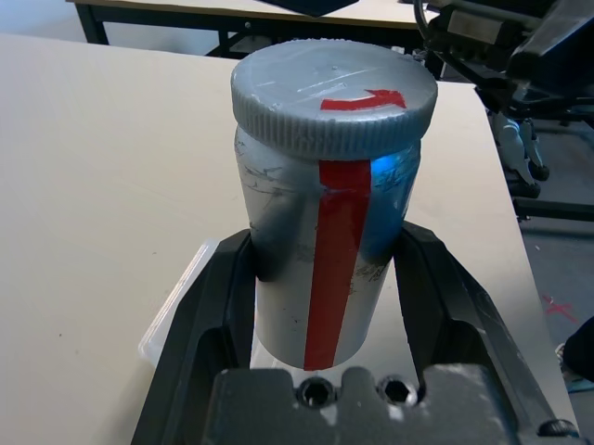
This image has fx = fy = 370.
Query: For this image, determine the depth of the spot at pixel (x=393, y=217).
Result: 9.9 cm
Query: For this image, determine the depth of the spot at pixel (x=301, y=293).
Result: 11.1 cm
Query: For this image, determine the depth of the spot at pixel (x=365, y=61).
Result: 9.6 cm
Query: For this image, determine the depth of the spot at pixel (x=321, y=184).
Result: 8.4 cm
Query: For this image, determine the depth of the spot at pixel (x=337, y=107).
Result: 7.8 cm
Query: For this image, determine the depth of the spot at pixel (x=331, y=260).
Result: 10.1 cm
